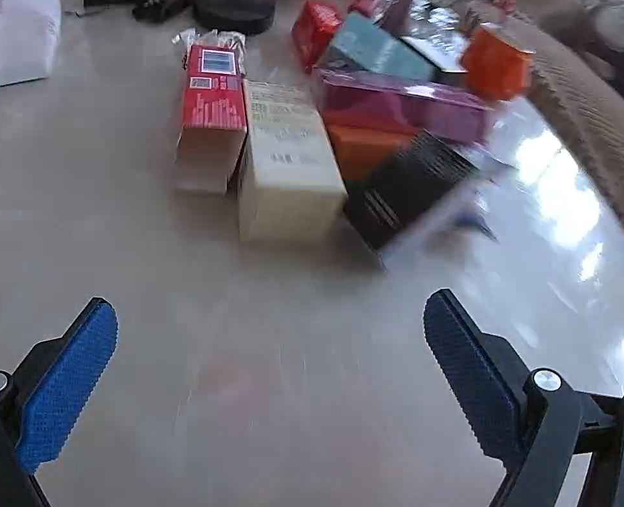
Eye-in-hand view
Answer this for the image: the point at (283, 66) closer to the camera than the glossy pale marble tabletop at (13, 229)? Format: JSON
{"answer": false}
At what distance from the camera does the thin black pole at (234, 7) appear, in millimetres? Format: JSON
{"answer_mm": 376}
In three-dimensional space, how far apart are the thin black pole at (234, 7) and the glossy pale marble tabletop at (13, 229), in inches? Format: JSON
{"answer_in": 13.6}
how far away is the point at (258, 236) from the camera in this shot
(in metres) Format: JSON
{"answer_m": 0.212}
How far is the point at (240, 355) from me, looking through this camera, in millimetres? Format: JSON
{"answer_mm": 177}
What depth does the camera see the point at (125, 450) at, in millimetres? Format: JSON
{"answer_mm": 135}
